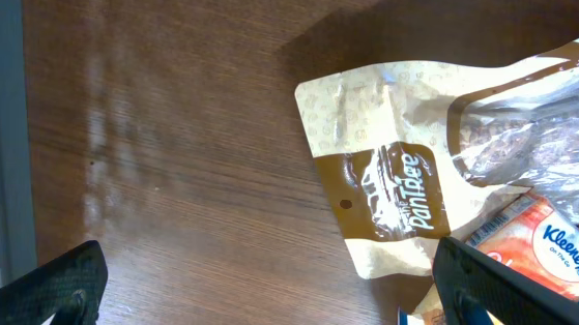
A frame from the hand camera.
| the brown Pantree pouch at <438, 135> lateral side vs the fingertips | right |
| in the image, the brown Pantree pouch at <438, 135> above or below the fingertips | above |
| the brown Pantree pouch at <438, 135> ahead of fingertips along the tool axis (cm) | 9 |
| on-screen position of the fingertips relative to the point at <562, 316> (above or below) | above |
